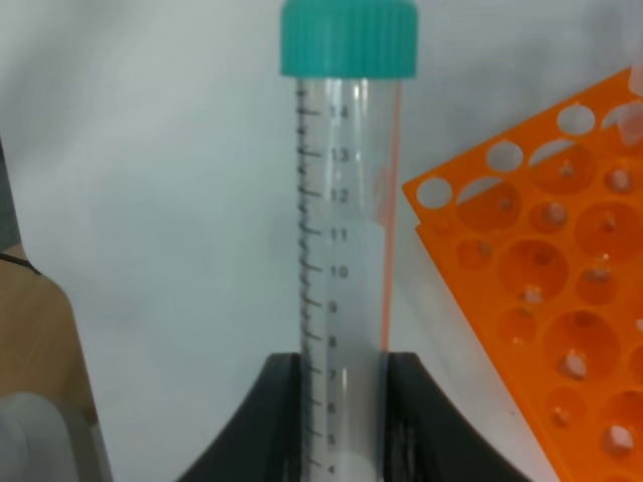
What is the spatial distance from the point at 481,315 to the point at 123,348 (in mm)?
214

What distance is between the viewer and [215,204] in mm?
380

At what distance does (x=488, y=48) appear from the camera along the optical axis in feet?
1.072

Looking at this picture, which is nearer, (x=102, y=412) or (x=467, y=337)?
(x=467, y=337)

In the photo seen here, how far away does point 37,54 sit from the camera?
1.480 ft

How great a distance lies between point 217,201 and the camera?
0.380m

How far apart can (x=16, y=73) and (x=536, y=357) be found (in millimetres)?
412

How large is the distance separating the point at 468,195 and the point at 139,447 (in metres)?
0.225

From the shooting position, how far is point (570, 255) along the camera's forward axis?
25.8cm

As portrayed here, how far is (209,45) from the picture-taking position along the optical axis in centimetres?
39.9

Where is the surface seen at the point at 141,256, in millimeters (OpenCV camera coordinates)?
(-114, 9, 384)

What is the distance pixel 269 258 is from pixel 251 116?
93mm

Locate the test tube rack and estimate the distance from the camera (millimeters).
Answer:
[563,302], 255 millimeters

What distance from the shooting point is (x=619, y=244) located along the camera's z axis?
0.257 meters

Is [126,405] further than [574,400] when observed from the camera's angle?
Yes

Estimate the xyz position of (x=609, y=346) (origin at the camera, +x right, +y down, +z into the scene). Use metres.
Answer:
(0.114, 0.042, 0.248)

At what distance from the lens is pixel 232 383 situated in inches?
13.35

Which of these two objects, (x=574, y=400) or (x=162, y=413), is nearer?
(x=574, y=400)
